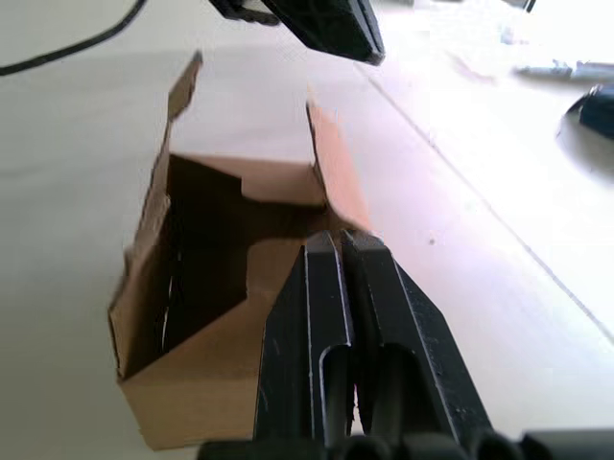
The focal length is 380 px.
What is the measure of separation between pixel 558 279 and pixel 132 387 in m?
0.24

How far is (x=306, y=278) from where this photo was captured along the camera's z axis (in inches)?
2.77

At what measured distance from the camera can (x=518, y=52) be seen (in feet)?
1.41

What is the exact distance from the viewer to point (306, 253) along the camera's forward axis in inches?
3.05

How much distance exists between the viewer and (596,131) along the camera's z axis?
351mm

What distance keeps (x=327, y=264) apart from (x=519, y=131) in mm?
344

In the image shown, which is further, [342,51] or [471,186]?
[471,186]

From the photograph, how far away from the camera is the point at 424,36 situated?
482 millimetres

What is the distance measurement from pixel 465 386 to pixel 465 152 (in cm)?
29.2

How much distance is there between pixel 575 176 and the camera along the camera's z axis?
303 mm

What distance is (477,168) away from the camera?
30.0 cm

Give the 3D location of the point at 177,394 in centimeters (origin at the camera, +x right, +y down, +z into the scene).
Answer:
(-3.6, 4.6, 10.2)

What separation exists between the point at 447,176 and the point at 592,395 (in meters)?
0.17

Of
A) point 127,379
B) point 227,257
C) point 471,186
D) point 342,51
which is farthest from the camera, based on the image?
point 471,186

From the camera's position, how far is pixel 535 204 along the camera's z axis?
275 mm

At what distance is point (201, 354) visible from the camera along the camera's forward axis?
10.1 cm

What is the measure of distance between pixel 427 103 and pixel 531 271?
0.670ft

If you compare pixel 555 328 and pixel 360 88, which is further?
pixel 360 88

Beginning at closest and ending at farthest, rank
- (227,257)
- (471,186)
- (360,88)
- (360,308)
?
(360,308)
(227,257)
(471,186)
(360,88)

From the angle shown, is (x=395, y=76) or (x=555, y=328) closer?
(x=555, y=328)

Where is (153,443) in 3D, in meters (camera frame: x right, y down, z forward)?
(-0.057, 0.078, 0.135)

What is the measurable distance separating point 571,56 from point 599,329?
1.183 feet

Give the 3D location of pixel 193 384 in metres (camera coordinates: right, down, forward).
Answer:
(-0.031, 0.042, 0.100)
